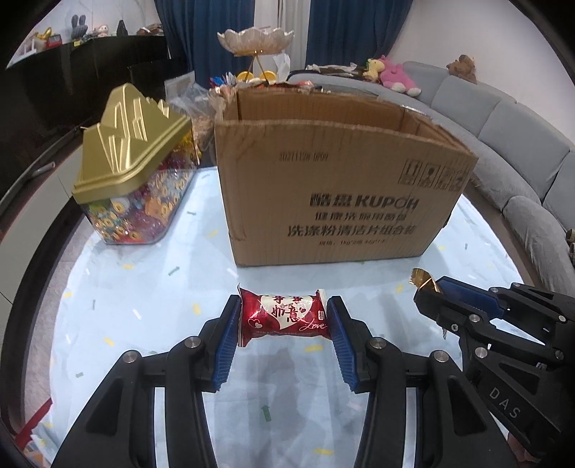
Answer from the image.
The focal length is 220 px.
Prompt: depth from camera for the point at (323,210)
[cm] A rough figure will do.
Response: Maybe 18cm.

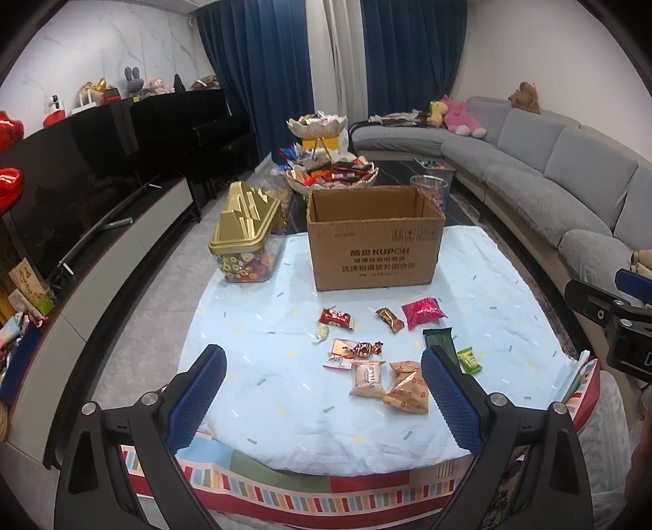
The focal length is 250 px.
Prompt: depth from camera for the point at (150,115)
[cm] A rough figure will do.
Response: Maybe 121cm.

